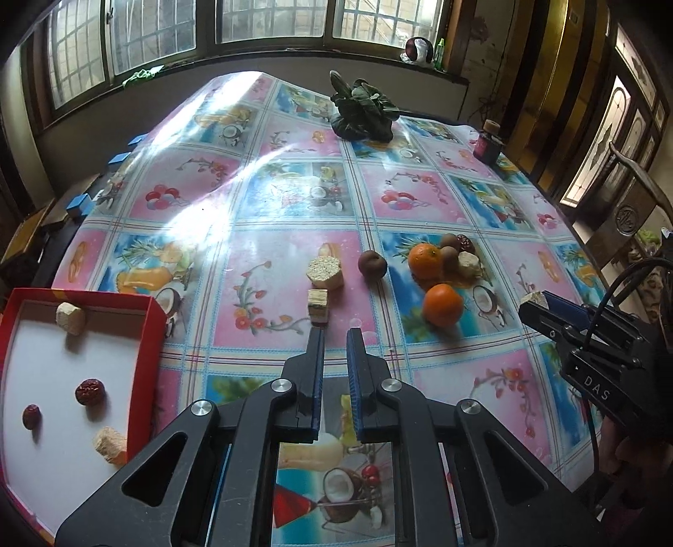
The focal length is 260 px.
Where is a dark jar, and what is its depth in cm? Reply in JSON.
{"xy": [488, 146], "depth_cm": 41.3}
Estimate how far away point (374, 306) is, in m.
0.211
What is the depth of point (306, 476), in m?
0.127
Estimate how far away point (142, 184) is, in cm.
25.4
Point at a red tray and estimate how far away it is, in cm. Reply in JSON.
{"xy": [147, 336], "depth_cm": 14.3}
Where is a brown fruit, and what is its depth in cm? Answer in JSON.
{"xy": [372, 264], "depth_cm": 21.2}
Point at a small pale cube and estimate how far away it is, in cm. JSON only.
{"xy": [317, 303], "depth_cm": 18.2}
